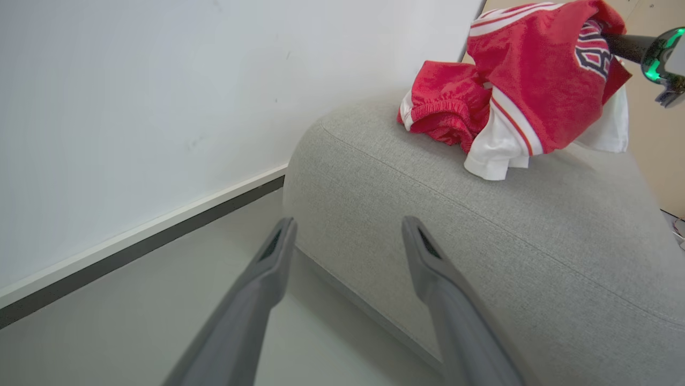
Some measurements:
Can you tell if the jersey at [535, 79] is closer to the camera than the red shorts at [444, 106]? Format: JSON -> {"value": true}
Can you tell if the wall at [160, 79] is closer to the camera than the point at [236, 265]? Format: JSON -> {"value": true}
Can you tell if the point at [127, 266] is closer to the camera than the seat at [481, 224]? Format: JSON -> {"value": false}
Can you tell if the point at [96, 93] is closer to the camera than the point at [188, 241]? Format: JSON -> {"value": true}
Can you tell if the point at [630, 174] is closer to the camera than the point at [560, 218]? Format: JSON -> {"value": false}
Has the point at [412, 116] got more than 82cm of space between it and the camera? Format: JSON -> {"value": false}
